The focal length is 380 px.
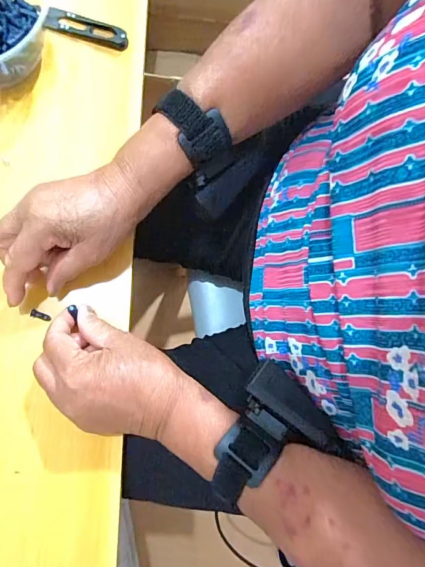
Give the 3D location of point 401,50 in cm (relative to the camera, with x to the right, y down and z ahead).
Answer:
(8.6, -10.7, 19.8)

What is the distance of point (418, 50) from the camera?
0.191 meters

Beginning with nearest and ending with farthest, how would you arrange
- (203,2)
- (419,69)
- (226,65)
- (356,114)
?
(419,69) < (356,114) < (226,65) < (203,2)

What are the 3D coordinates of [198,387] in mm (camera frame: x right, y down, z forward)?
(-13, 80, 286)

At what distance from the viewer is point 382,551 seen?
21.9cm

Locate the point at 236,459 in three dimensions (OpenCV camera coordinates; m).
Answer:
(0.014, 0.119, 0.253)

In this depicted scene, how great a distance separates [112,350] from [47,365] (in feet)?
0.172

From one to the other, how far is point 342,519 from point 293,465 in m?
0.040

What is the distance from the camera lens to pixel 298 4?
0.266m

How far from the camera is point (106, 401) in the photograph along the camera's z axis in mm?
262

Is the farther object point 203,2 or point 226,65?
point 203,2

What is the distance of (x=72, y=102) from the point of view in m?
0.362

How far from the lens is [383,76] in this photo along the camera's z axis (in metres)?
0.205

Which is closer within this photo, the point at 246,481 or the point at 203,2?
the point at 246,481

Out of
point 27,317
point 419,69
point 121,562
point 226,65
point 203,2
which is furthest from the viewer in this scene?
point 203,2

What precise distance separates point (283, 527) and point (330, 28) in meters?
0.324

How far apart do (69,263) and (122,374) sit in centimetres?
10.0

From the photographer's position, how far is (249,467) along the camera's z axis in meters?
0.249

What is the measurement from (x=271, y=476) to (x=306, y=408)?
0.058 metres

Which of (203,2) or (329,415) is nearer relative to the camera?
(329,415)

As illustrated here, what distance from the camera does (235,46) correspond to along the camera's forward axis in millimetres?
275

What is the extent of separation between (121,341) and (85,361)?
33mm

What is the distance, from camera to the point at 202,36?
0.850 m
